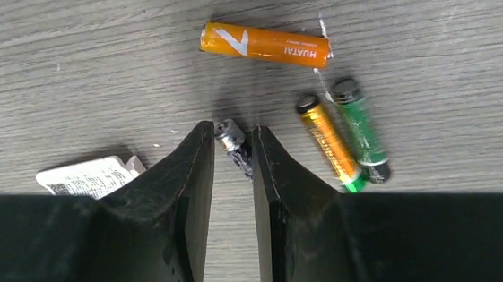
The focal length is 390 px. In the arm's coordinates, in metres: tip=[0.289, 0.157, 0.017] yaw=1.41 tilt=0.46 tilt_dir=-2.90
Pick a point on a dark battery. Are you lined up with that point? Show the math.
Dark battery: pixel (228, 134)
Going straight down, the gripper lands at: (233, 129)
Gap right in the image ~ -0.002 m
Gap up in the image ~ -0.002 m
Image right, in the arm's axes = (cos(yaw), sin(yaw)) = (cos(1.41), sin(1.41)) = (0.160, 0.987)
Image up, in the arm's axes = (-sin(yaw), cos(yaw)) = (-0.987, 0.160)
Move = gap right * image right + gap up * image up = -0.002 * (0.160, 0.987) + (-0.002) * (-0.987, 0.160) = (0.002, -0.002) m
New position = tip + move = (0.289, 0.157) + (0.002, -0.002) = (0.291, 0.155) m
Length of the move = sqrt(0.002**2 + (-0.002)**2) = 0.003 m
Lined up (within 0.02 m)? 0.003 < 0.02, so yes
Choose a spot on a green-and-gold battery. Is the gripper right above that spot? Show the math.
Green-and-gold battery: pixel (370, 154)
Going straight down, the gripper lands at: (233, 129)
Gap right in the image ~ 0.054 m
Gap up in the image ~ -0.006 m
Image right, in the arm's axes = (cos(yaw), sin(yaw)) = (cos(1.41), sin(1.41)) = (0.160, 0.987)
Image up, in the arm's axes = (-sin(yaw), cos(yaw)) = (-0.987, 0.160)
Move = gap right * image right + gap up * image up = 0.054 * (0.160, 0.987) + (-0.006) * (-0.987, 0.160) = (0.015, 0.052) m
New position = tip + move = (0.289, 0.157) + (0.015, 0.052) = (0.304, 0.209) m
Length of the move = sqrt(0.015**2 + 0.052**2) = 0.054 m
Lined up (within 0.02 m)? 0.054 >= 0.02, so no
